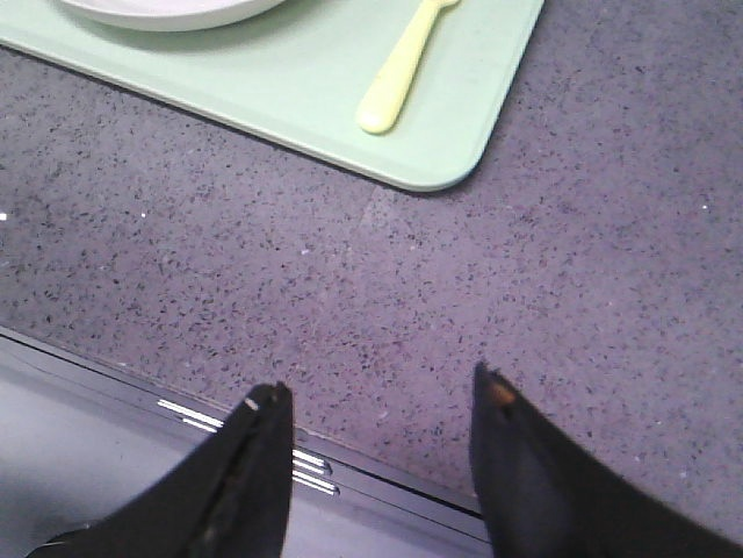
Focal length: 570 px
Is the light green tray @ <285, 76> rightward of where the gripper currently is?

No.

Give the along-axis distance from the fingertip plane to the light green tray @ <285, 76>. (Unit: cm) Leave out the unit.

26.2

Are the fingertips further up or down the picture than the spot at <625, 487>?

Up.

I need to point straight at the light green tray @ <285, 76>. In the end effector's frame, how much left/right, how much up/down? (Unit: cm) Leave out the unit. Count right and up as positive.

-5.4, 5.6

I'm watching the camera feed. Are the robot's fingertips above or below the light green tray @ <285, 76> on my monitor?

Below.

